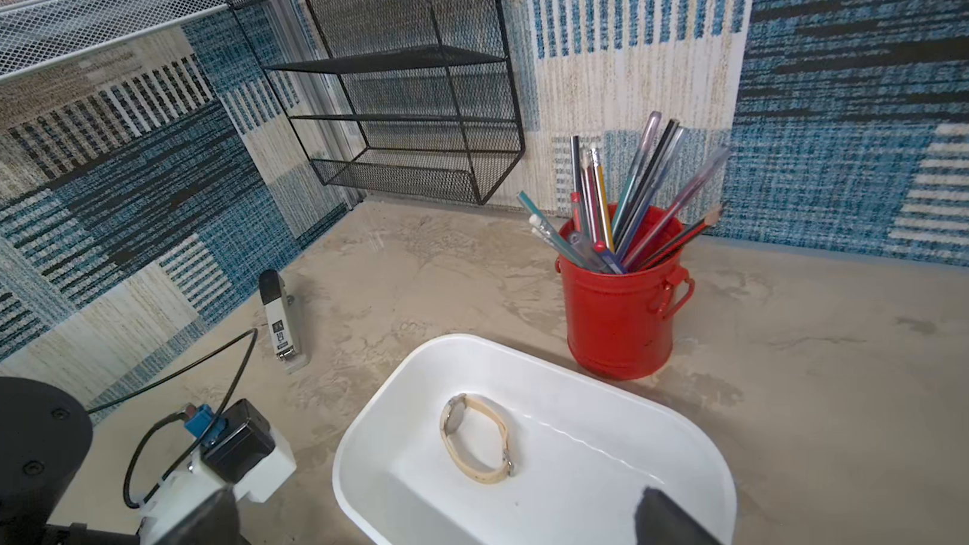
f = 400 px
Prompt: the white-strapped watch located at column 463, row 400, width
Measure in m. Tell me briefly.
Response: Approximately 0.06 m.

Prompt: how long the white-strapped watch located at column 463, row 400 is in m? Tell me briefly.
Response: Estimated 0.08 m.

